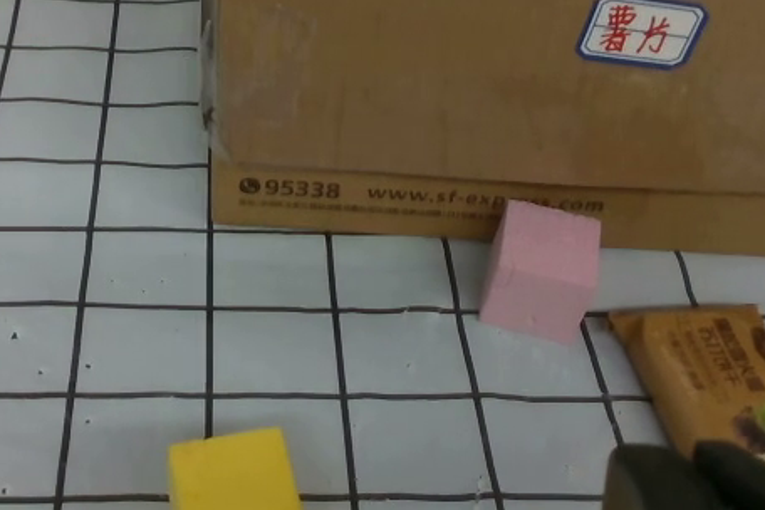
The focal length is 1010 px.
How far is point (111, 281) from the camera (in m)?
0.415
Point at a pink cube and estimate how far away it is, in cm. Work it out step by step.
Pixel: (546, 252)
Opposite edges: (528, 333), (558, 211)
Size in the image = √((558 - 528)² + (333 - 211)²) = 126 px
True size ≈ 5.0 cm
Distance = focal length × true size / size in the image = 1010 × 5.0 / 126 = 40.1 cm
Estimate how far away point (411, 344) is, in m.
0.402
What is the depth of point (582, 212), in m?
0.419
